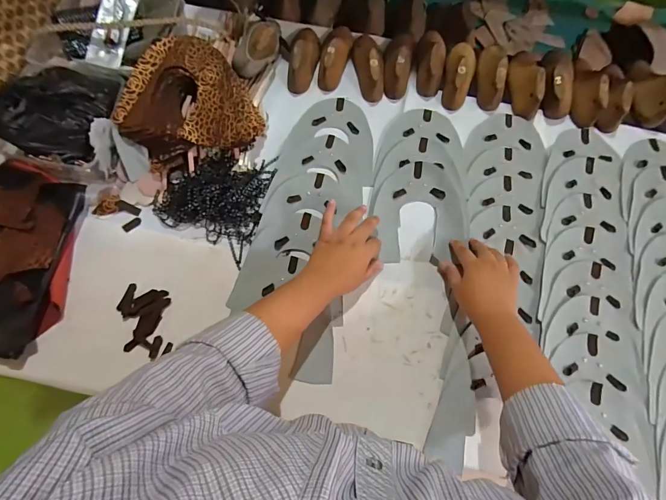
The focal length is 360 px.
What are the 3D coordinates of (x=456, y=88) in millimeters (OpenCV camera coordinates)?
(202, -264, 593)

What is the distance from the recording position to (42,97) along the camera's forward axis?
481 millimetres

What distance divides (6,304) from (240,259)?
0.293m

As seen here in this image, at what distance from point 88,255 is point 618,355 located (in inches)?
29.47

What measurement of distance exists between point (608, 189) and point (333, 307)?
1.560ft

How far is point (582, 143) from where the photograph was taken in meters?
0.608

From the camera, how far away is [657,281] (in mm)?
529

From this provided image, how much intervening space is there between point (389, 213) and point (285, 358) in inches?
10.30

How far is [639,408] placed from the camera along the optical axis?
0.466 meters

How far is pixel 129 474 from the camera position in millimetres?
186

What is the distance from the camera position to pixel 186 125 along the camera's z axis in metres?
0.521

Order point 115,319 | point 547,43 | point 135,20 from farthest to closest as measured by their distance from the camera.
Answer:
point 547,43
point 135,20
point 115,319

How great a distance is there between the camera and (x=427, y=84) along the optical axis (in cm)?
61.3

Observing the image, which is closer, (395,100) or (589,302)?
(589,302)

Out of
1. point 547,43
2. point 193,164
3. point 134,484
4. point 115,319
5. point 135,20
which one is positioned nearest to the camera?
point 134,484

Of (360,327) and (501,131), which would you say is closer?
(360,327)

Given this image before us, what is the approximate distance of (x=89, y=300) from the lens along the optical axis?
0.490 metres

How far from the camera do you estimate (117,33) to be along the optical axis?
595 mm

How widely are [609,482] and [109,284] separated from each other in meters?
0.580

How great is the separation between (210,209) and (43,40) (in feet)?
1.363

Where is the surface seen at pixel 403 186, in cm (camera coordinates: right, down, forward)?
(11.2, -10.1, 57.1)

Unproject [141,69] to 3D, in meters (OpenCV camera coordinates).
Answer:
(-0.279, -0.264, 0.529)

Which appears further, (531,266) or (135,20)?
(135,20)
